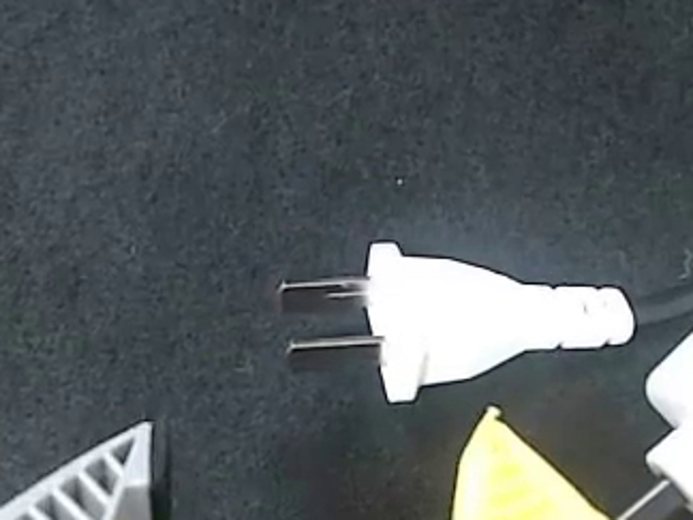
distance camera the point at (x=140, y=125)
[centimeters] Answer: Roughly 17.1 cm from the viewpoint.
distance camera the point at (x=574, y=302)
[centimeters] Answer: Roughly 15.5 cm from the viewpoint.
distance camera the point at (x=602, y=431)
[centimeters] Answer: Roughly 15.7 cm from the viewpoint.
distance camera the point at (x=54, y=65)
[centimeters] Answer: Roughly 17.4 cm from the viewpoint.
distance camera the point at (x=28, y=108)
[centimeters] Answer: Roughly 17.2 cm from the viewpoint.
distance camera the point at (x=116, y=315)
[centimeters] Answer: Roughly 16.2 cm from the viewpoint.
